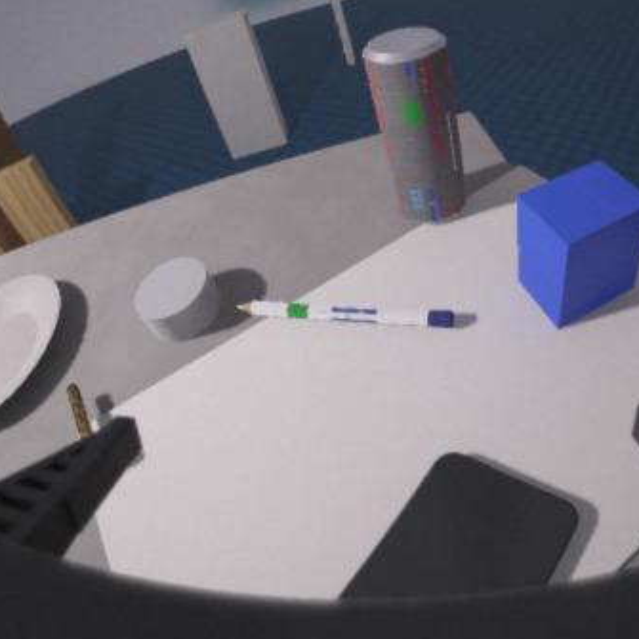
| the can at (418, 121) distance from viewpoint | 28.1 centimeters |
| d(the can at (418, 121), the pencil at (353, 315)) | 12.7 centimeters |
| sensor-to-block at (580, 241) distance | 21.3 centimeters |
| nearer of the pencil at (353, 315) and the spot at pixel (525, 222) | the spot at pixel (525, 222) |
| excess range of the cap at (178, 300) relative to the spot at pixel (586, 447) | 12.0 centimeters |
